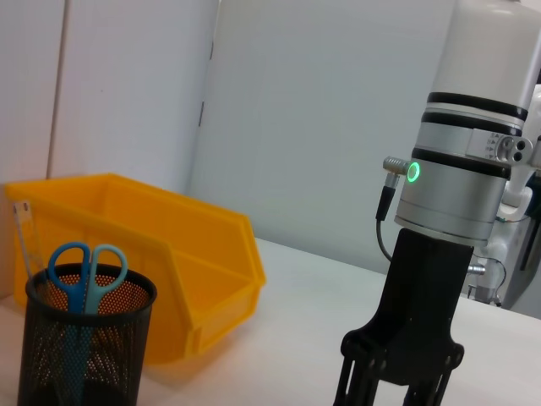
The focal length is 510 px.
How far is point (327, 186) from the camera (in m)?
0.859
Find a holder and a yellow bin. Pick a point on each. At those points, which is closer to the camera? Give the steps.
Holder: at (84, 347), depth ≈ 31.5 cm
Yellow bin: at (194, 254), depth ≈ 55.1 cm
Comparison: 31.5 < 55.1
Answer: holder
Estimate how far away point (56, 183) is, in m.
0.522
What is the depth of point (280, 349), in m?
0.522
